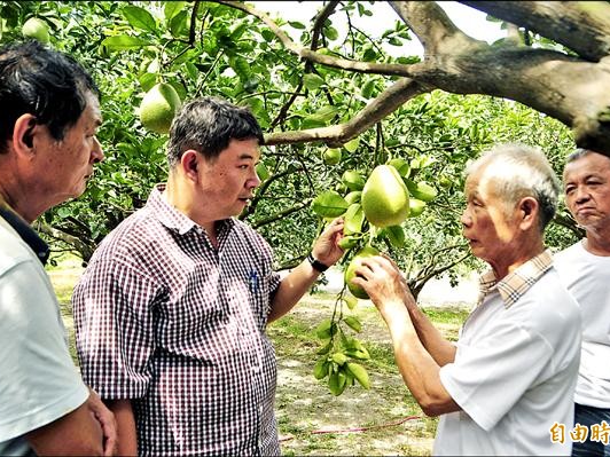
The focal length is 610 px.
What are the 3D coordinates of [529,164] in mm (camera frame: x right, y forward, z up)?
(618, 1682, 177)

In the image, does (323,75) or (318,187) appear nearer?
(323,75)

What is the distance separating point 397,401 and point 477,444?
5700mm

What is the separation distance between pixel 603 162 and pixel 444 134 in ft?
5.48

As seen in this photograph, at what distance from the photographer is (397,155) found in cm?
265

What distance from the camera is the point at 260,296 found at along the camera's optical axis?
6.47ft

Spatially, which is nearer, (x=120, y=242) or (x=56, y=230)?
(x=120, y=242)

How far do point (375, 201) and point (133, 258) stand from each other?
2.20 ft

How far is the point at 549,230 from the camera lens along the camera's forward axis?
9.97 m

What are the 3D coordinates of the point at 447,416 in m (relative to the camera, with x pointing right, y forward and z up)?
(0.40, 1.70, -0.53)

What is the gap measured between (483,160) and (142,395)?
112 centimetres

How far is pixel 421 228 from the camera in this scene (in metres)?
11.8

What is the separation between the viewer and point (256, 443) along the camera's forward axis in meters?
1.78

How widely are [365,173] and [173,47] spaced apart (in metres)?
0.82

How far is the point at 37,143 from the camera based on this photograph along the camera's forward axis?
1246 mm

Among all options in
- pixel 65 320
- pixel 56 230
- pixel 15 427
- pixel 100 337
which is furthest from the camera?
pixel 65 320

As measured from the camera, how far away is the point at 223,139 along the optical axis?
1.82 meters

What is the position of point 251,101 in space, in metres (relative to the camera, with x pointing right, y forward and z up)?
(-0.20, 2.30, 0.48)

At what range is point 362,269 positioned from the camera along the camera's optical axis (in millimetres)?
1803

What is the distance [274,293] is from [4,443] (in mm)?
1187

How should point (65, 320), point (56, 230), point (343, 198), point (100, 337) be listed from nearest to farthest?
1. point (100, 337)
2. point (343, 198)
3. point (56, 230)
4. point (65, 320)

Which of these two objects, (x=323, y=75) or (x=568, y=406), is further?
(x=323, y=75)

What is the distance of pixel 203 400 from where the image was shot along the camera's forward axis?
1649 mm
